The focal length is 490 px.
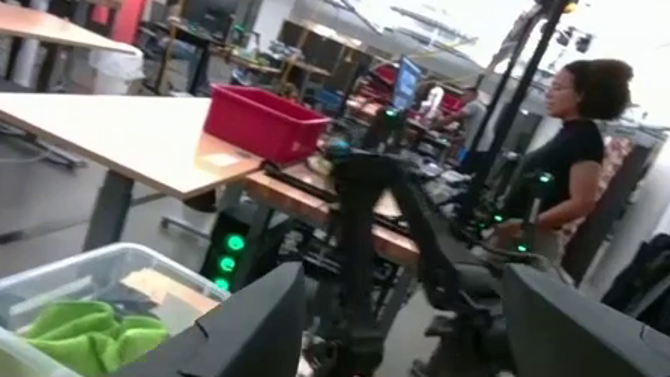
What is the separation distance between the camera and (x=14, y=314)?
1.760ft

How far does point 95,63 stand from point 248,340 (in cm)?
501.6

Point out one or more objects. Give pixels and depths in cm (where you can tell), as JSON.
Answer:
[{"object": "person", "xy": [565, 155]}, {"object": "green bin", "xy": [60, 304], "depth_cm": 58.0}]

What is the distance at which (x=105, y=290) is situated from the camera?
66.2 centimetres

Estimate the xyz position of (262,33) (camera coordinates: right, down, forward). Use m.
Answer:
(-0.807, -1.731, 5.567)

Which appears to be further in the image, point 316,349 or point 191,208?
point 191,208

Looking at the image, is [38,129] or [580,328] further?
[38,129]

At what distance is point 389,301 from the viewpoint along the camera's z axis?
2.001 metres

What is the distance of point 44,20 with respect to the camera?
340.8 cm

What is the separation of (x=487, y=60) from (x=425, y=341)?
3500 millimetres

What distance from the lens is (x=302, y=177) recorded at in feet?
6.611

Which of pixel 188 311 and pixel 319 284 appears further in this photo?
pixel 319 284

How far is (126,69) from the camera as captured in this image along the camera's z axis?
454.9 cm

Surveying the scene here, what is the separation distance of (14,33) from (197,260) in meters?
1.582

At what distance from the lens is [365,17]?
5.480m

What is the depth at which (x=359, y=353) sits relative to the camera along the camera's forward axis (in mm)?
663

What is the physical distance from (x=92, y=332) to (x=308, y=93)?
5.167 meters

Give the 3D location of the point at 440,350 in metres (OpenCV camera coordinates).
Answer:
(0.119, 0.182, 0.532)
